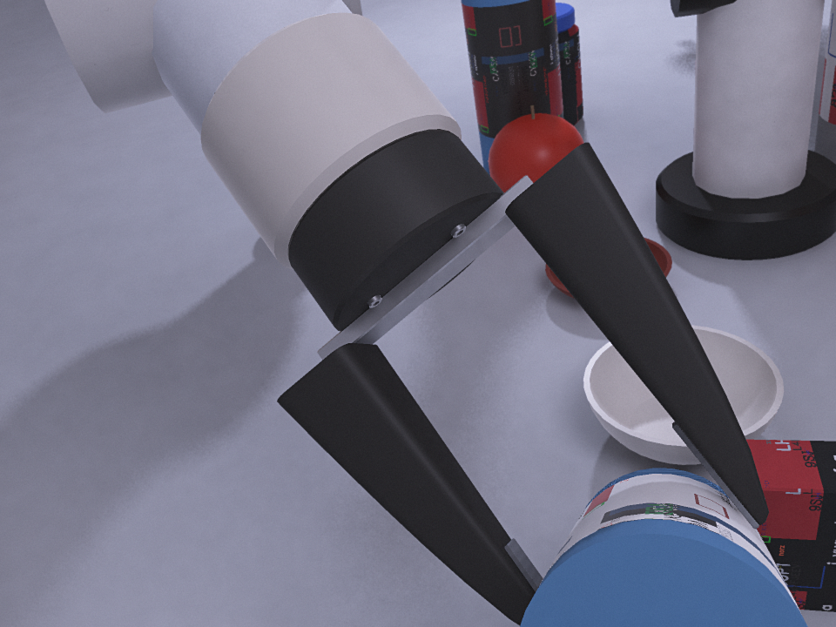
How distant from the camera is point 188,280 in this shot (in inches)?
24.98

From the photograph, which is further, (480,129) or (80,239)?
(80,239)

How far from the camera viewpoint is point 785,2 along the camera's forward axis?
44.7 centimetres

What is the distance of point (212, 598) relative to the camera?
363mm

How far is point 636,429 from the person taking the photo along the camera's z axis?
40.1cm

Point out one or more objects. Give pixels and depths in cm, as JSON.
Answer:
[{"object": "bottle", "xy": [663, 562], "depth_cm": 15.0}]

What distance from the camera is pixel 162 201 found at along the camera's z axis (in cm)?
78.9

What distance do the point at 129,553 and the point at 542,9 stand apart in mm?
488

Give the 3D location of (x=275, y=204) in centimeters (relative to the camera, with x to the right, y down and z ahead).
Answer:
(-4.2, -3.2, 22.8)

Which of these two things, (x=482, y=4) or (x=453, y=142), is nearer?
(x=453, y=142)

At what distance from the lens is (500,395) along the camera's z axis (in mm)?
448

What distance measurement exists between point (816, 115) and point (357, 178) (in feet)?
2.03

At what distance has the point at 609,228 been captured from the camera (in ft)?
0.70

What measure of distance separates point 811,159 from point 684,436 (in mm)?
417

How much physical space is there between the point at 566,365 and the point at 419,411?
228mm

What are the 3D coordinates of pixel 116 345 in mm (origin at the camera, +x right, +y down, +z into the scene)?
(-223, 23, 569)

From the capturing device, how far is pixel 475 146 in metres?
0.77

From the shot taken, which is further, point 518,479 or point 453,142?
point 518,479
